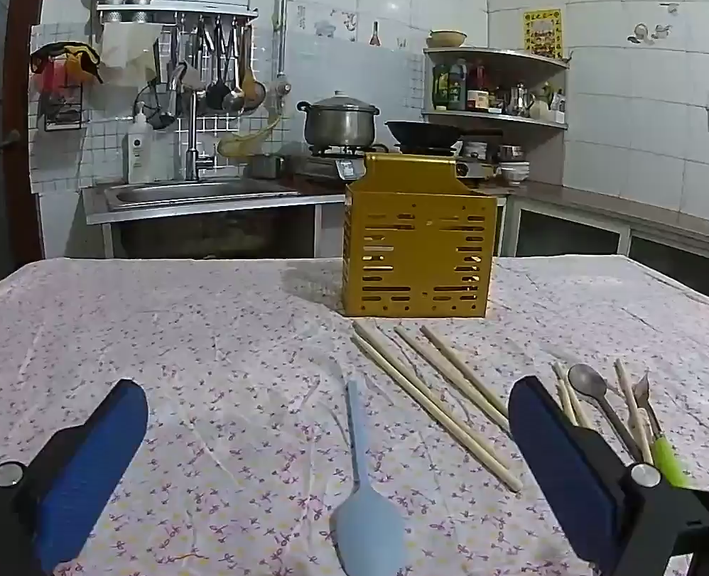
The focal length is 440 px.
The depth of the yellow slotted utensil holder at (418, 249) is 16.9 inches.
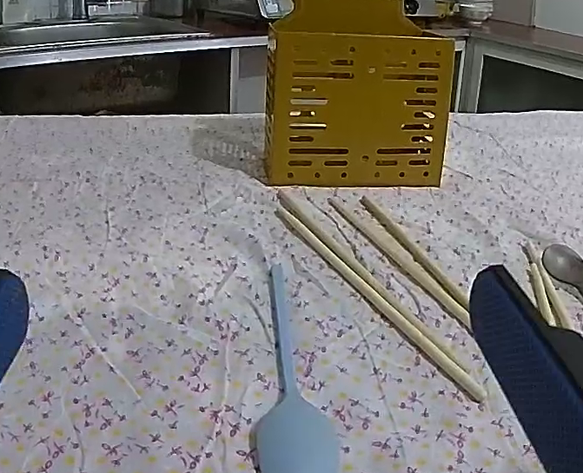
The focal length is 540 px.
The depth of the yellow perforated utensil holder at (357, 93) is 16.3 inches.
